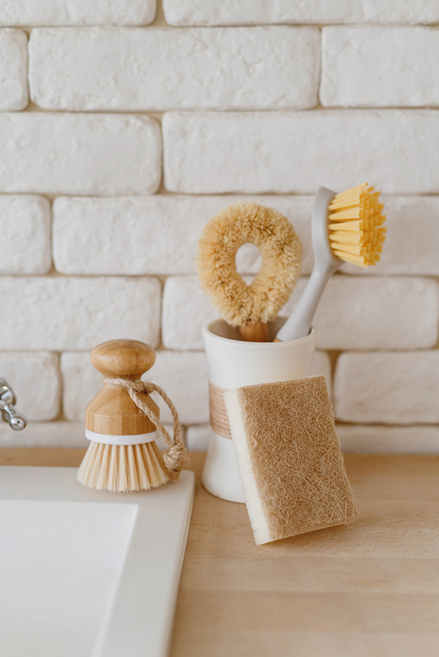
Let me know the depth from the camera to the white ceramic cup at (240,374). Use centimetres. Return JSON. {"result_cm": 56.2}
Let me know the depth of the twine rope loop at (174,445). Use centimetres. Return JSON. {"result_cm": 57.6}
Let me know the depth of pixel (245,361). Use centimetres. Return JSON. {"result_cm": 55.8}
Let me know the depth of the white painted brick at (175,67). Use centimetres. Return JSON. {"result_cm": 62.1}
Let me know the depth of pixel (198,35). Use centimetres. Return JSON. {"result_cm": 61.8}
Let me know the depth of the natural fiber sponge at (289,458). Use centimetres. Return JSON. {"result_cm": 53.2}
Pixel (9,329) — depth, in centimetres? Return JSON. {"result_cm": 65.6}
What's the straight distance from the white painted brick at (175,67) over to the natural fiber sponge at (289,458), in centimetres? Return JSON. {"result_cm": 29.4}
